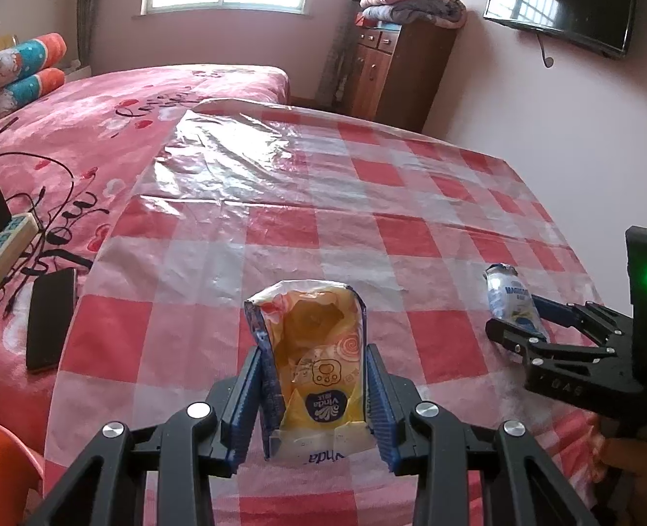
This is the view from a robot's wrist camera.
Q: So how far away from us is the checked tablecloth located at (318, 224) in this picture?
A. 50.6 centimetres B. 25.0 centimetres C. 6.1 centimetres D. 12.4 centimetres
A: B.
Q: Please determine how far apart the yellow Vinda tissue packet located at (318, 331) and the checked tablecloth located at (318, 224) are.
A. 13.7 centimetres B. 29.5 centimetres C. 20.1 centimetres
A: A.
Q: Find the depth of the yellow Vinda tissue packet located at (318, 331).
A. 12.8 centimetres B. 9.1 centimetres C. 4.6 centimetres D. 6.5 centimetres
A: A.
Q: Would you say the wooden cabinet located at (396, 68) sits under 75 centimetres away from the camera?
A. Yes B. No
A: B.
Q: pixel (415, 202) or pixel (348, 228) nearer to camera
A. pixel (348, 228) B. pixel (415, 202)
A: A.
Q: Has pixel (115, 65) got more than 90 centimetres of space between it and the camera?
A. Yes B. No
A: A.
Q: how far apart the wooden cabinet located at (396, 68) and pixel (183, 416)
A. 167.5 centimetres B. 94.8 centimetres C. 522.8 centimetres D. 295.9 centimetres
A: A.
